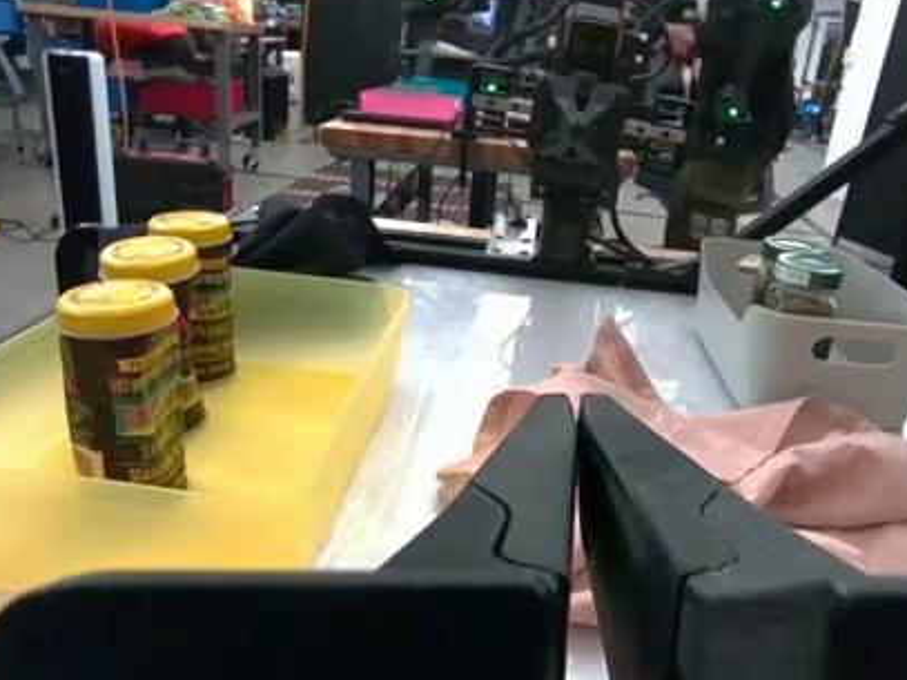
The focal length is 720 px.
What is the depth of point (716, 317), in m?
0.607
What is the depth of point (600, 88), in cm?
57.4
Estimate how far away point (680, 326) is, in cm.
67.8
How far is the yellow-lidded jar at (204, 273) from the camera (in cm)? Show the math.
Physical size ≈ 11.1 cm
Opposite edges: (185, 213), (235, 366)
Apparent size = √((235 − 185)² + (366 − 213)²) = 161 px
Depth = focal length × physical size / apparent size = 720 × 11.1 / 161 = 49.6 cm
